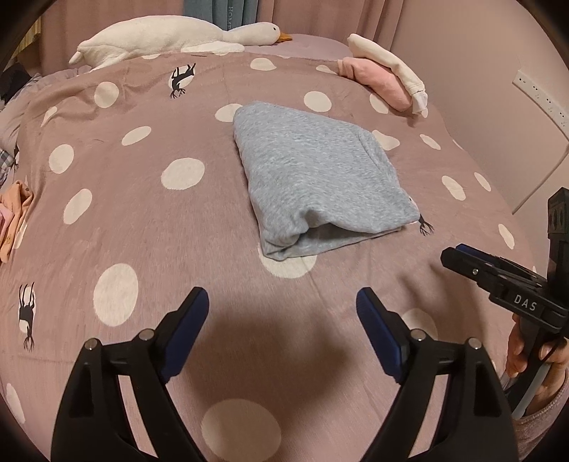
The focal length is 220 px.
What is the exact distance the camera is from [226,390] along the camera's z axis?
144 millimetres

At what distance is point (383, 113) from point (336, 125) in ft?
0.982

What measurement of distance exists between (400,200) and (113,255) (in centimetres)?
35.8

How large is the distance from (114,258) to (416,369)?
28.0 centimetres

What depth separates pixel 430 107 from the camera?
566 millimetres

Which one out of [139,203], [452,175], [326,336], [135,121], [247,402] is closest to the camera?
[247,402]

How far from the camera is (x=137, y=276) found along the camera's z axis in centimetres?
18.9

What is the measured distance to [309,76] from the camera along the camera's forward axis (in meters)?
0.450

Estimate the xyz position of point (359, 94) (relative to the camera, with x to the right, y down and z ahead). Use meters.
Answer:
(0.196, -0.363, 0.466)

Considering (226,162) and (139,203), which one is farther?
(226,162)

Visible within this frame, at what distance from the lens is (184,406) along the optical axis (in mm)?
127

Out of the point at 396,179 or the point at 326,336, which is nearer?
the point at 326,336

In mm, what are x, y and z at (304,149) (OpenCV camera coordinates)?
(23, -98, 244)

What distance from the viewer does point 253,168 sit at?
0.226 meters

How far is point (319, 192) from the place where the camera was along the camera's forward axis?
0.192 metres

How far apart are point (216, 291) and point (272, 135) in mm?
187

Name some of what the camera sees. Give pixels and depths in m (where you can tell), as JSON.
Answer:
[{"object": "socket strip", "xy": [540, 95]}, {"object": "white goose plush", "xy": [160, 38]}, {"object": "mauve dotted bedspread", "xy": [142, 220], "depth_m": 0.228}, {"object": "grey garment", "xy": [320, 177], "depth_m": 0.208}]

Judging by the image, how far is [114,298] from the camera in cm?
16.9
